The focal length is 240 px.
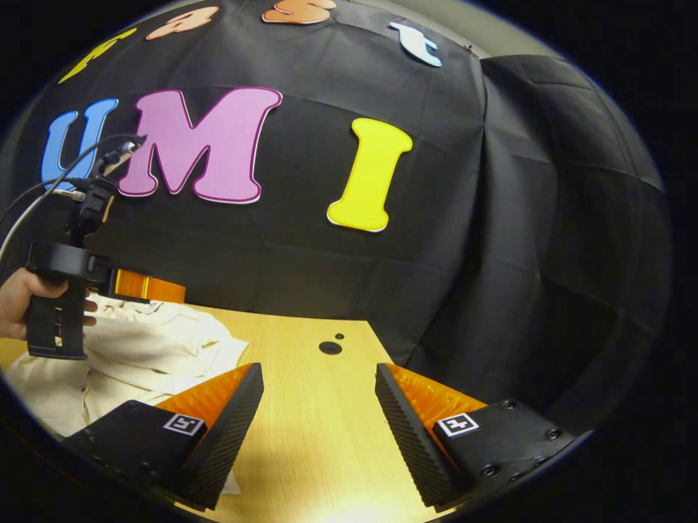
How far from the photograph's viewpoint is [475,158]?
0.63m

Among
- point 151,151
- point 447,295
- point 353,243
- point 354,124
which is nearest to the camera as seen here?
point 151,151

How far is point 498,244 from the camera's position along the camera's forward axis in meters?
0.62

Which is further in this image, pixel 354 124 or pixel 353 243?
pixel 353 243

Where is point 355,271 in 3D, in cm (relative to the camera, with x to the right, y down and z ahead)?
(1.8, 3.0, 61.6)

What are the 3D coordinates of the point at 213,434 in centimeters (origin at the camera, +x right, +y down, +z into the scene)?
(-4.7, 7.4, 5.4)

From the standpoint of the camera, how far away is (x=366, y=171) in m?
0.52

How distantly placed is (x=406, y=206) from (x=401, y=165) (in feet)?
0.41

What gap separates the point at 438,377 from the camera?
2.210 feet

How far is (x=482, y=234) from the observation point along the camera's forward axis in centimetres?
67.1

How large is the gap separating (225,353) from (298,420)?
0.20 metres

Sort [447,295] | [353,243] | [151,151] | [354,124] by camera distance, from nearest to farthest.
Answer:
[151,151], [354,124], [353,243], [447,295]

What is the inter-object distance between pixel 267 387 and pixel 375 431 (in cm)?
19.4

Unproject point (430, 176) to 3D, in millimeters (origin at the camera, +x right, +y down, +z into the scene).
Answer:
(228, -262, 588)

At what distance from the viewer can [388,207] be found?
1.889 feet

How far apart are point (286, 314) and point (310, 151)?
0.47m

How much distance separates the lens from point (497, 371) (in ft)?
1.81

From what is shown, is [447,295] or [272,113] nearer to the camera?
[272,113]

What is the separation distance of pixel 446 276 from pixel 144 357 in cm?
82.6

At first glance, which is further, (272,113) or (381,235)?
(381,235)

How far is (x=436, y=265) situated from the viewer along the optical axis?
2.327 ft

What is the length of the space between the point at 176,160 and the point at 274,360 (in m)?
0.51

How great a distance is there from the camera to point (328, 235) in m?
0.55
